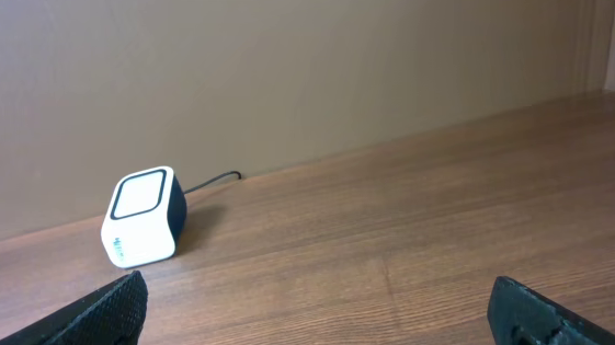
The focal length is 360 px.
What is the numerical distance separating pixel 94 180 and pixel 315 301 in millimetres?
486

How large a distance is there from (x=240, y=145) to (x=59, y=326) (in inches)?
22.00

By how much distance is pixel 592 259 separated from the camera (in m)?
0.306

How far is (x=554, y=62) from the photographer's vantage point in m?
0.584

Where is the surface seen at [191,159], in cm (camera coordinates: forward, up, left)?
(62.2, 2.3, 20.1)

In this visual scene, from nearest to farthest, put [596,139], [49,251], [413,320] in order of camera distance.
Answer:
[413,320], [596,139], [49,251]

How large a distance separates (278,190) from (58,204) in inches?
16.03

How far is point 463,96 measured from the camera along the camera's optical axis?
60.1 cm

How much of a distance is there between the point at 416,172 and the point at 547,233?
196 mm

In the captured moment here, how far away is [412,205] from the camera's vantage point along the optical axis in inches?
17.49

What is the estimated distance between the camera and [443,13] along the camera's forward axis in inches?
21.21

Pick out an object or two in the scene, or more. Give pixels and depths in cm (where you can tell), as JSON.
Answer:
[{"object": "scanner", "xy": [144, 218], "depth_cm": 46.1}, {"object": "dark cable", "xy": [217, 179]}]

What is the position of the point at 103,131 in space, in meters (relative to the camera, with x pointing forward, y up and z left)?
(0.592, 0.067, 0.336)

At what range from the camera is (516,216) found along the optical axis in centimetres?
37.8

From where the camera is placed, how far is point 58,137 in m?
0.591

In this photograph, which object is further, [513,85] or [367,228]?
[513,85]

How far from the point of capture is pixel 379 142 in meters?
0.631

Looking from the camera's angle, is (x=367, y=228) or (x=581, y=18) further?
(x=581, y=18)
